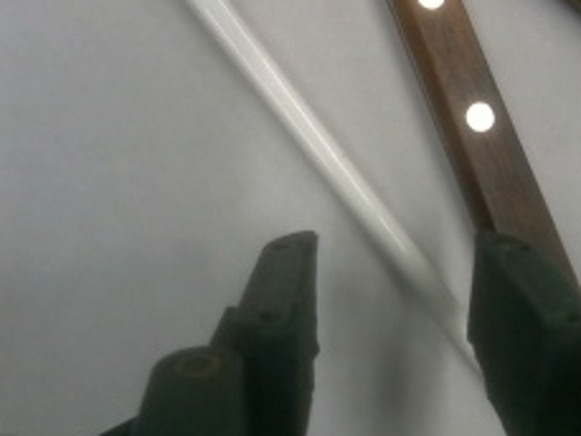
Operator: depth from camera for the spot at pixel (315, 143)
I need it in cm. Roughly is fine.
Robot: About 12 cm.
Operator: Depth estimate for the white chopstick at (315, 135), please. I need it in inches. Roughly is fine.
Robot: About 5 in.
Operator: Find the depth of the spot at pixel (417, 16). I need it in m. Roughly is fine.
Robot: About 0.11 m.
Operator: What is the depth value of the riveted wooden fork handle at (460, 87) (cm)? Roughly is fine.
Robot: About 11 cm.
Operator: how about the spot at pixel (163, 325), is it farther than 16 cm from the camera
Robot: No.
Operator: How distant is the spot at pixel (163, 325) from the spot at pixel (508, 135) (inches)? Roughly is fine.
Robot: About 3 in.
